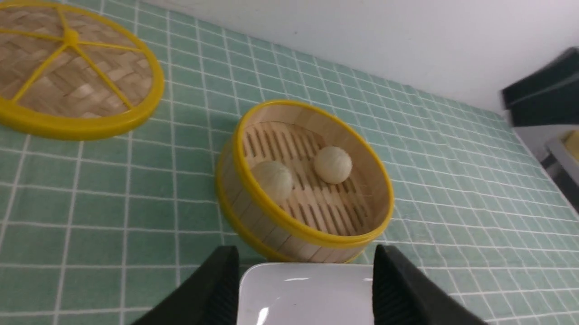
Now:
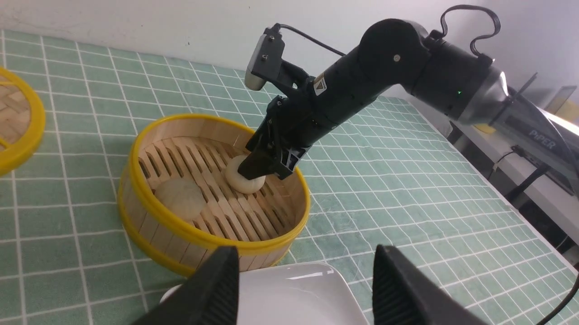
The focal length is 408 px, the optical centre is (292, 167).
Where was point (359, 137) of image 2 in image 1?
[446, 149]
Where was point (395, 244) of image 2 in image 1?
[470, 264]
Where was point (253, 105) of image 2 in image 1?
[346, 101]
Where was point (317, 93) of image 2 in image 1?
moved
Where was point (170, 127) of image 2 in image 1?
[270, 111]
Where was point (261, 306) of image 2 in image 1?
[331, 299]
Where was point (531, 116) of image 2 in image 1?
moved
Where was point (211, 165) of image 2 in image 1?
[301, 153]
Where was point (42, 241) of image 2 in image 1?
[149, 198]
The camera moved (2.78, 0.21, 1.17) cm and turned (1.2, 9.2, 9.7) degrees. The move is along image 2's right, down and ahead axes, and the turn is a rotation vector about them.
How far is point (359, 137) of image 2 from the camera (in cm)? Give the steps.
Same point in image 1: (446, 149)
Lens distortion: small
Corrected for the turn = (446, 149) rotated by (-1.2, -9.2, -9.7) degrees = (371, 139)
Shift in x = 371 - 359 = 12 px
Pixels from centre = 371 - 292 = 79 px
Depth = (focal length · move right - pixels from centre · move ahead) / shift = (408 · 2.78 - 79 · 1.17) / 12 = (1134.24 - 92.43) / 12 = 1041.81 / 12 = 86.8 cm
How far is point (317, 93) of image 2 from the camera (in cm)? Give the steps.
Same point in image 1: it moved, so can't triangulate
Depth ≈ 43.1 cm
